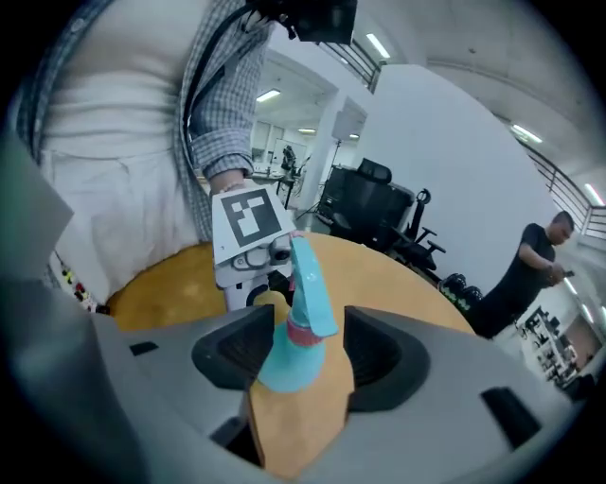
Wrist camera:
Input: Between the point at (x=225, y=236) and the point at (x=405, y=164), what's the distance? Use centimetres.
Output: 268.5 centimetres
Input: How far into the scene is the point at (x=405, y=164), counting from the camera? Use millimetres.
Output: 1869 millimetres
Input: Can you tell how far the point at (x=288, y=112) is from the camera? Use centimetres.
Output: 308.1 centimetres
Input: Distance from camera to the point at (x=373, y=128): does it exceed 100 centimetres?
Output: yes
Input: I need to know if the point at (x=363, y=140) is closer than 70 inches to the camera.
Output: no
